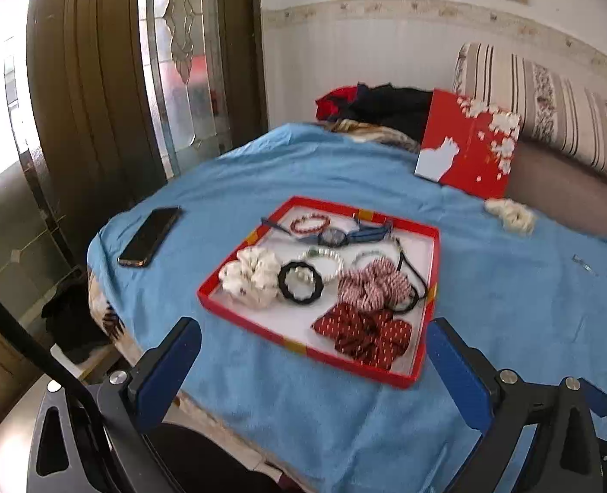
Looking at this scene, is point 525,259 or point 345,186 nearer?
point 525,259

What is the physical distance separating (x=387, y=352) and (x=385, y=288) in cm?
7.7

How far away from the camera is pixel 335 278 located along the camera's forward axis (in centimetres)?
34.2

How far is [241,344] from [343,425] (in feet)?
0.461

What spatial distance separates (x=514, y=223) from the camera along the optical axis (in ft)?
1.358

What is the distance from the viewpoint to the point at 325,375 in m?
0.244

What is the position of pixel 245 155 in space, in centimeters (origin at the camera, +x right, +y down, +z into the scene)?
(-15.7, -24.3, 67.3)

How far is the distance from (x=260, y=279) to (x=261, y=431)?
0.175 metres

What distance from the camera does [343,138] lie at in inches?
28.57

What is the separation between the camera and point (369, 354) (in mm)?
240

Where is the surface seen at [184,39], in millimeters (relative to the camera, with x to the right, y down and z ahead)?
(-456, -767, 684)

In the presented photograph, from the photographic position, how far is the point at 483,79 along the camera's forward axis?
470mm

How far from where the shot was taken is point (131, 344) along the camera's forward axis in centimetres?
38.8

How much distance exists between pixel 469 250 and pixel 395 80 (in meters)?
0.781

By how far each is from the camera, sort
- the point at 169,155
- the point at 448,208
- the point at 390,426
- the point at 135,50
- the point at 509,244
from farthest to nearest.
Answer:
the point at 169,155
the point at 135,50
the point at 448,208
the point at 509,244
the point at 390,426

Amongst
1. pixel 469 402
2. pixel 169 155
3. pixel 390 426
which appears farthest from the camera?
pixel 169 155

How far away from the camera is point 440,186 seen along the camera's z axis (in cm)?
55.8

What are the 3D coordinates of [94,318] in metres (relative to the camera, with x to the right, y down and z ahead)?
(-0.428, 0.147, 0.401)

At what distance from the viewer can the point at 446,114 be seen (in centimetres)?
50.9

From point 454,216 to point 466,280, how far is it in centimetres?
17.6

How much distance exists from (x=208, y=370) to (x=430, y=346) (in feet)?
0.798

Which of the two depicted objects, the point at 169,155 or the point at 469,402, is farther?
the point at 169,155

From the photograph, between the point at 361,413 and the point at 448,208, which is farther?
the point at 448,208
